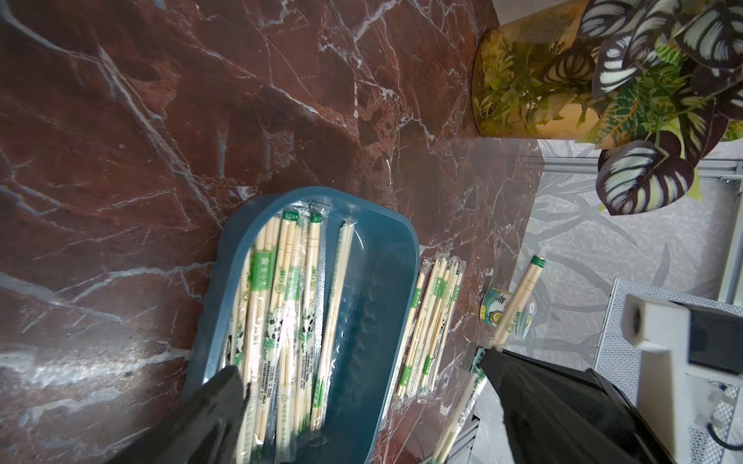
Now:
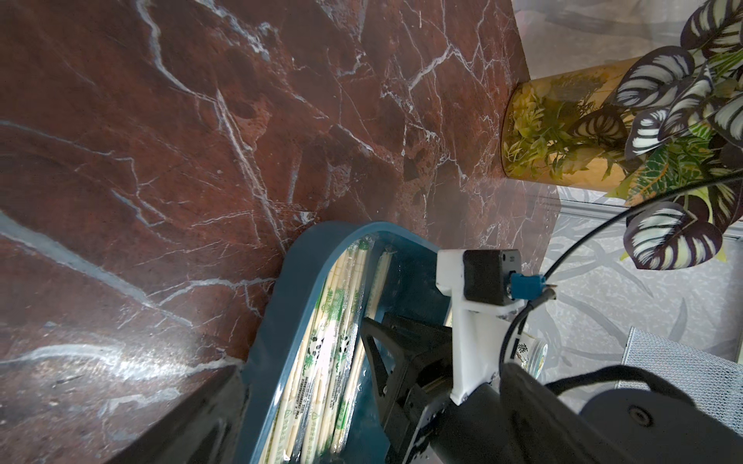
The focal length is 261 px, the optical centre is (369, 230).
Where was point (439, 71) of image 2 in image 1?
[390, 18]
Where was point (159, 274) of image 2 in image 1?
[65, 268]
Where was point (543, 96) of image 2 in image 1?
[513, 42]
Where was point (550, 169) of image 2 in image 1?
[524, 122]
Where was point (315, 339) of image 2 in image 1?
[272, 321]
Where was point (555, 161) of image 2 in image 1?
[528, 112]
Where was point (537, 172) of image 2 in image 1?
[512, 127]
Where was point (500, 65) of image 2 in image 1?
[463, 10]
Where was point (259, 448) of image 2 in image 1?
hidden
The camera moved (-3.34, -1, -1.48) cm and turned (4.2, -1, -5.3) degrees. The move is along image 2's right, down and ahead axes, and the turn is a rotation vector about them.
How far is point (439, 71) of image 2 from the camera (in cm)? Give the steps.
Same point in image 1: (390, 18)
Lens distortion: small, but non-square pixels can throw off triangulation
Estimated depth ≈ 27.3 cm
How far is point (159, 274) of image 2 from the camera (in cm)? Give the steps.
Same point in image 1: (65, 268)
Lens distortion: small
Corrected for the turn = (65, 268) rotated by (-4.2, 1, 5.3) degrees = (70, 259)
Disparity in x = 70 - 159 = -89 px
Pixels from centre = 70 - 369 = -299 px
Depth = (focal length · move right - pixels from centre · move ahead) / disparity = (261 · (-3.34) - (-299) · (-1.48)) / (-89) = (-871.74 - 442.52) / (-89) = -1314.26 / (-89) = 14.8 cm
